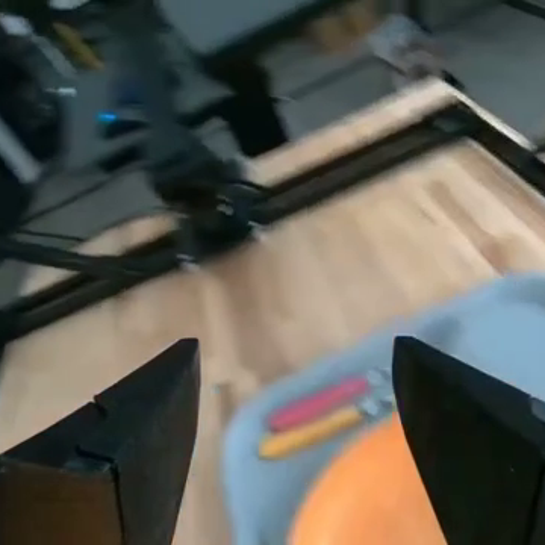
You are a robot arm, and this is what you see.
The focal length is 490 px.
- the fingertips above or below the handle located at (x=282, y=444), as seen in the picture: above
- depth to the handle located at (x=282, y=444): 44 cm
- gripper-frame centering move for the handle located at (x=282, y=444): right: 1 cm; down: 24 cm
